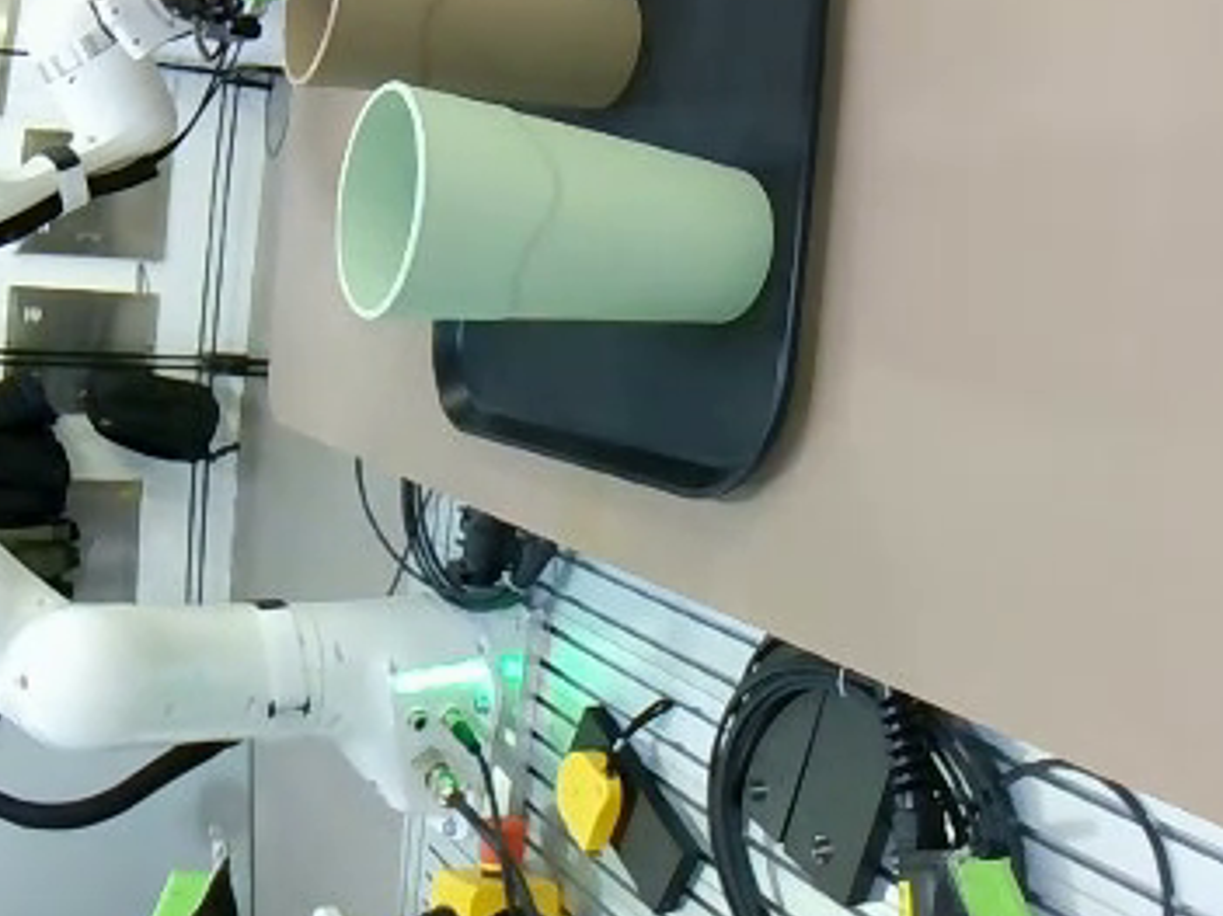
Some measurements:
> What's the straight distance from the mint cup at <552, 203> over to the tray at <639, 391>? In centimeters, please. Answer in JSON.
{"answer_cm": 16.3}
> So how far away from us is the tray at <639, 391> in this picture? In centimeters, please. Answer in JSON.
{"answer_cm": 58.8}
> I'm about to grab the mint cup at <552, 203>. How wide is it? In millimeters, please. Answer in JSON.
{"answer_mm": 75}
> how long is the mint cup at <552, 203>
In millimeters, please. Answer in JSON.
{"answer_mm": 176}
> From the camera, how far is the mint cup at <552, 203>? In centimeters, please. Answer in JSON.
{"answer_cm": 43.9}
